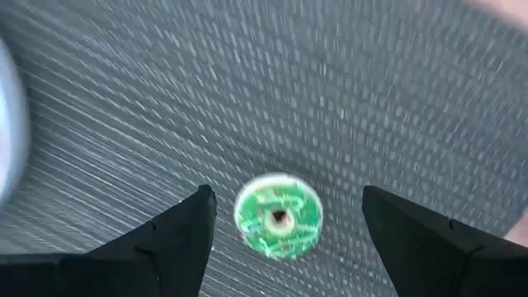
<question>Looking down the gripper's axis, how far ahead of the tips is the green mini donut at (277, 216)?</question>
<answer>3.1 centimetres</answer>
